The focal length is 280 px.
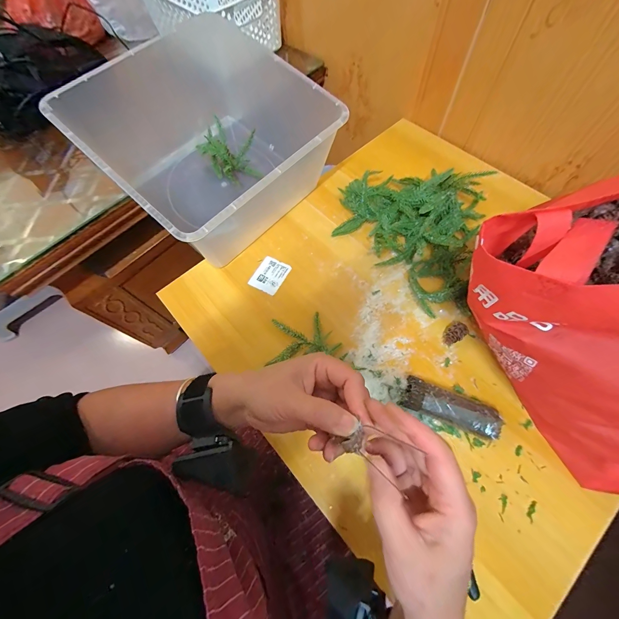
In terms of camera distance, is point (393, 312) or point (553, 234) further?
point (393, 312)

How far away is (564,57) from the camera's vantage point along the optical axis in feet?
1.233

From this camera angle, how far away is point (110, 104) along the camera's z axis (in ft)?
1.437

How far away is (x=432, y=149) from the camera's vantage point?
56.3cm

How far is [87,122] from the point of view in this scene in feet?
1.429

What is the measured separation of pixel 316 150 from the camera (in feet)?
1.454

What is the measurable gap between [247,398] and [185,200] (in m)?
0.417

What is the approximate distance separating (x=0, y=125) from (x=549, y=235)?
973 millimetres

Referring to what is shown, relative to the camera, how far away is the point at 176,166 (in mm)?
518

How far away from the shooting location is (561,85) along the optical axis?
0.396 meters

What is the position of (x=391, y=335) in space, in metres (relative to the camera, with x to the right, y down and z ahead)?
(0.116, 0.037, 0.396)

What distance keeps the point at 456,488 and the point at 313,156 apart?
0.459 meters

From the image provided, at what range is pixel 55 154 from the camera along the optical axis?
591mm

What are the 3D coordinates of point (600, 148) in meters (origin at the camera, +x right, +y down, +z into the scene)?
(0.426, -0.236, 0.410)

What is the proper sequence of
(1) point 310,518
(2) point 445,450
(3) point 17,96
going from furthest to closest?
(3) point 17,96
(1) point 310,518
(2) point 445,450

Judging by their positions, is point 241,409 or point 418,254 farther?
point 418,254

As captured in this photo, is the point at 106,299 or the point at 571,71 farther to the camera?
the point at 106,299

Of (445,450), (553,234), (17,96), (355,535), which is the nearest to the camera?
(445,450)

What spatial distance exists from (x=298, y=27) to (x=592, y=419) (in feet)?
2.975

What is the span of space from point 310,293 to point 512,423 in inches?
12.19

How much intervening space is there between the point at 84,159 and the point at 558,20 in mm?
803

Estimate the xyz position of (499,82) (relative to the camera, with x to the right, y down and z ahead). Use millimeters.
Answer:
(304, -363, 447)

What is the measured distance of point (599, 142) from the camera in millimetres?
407
